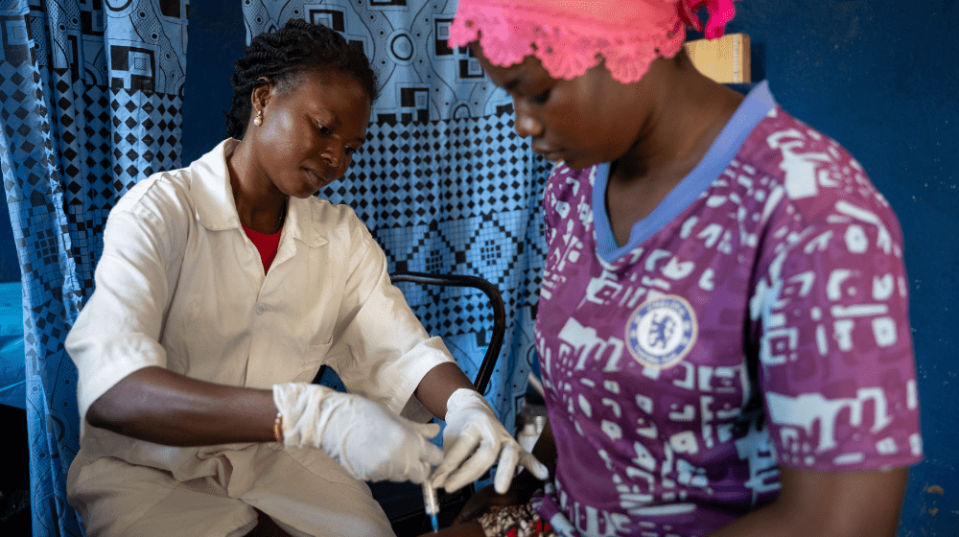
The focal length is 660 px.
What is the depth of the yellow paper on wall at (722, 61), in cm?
192.2
